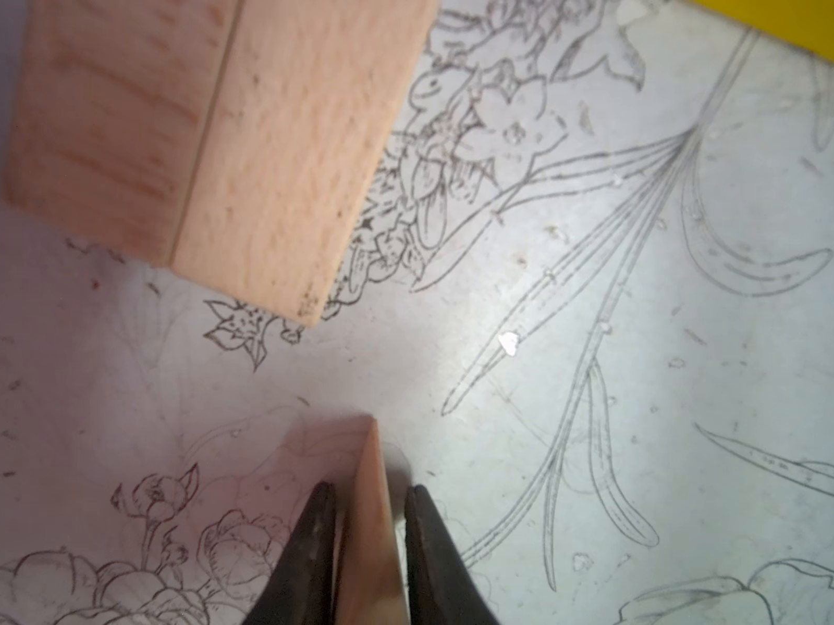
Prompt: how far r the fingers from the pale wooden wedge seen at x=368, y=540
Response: 1.9 centimetres

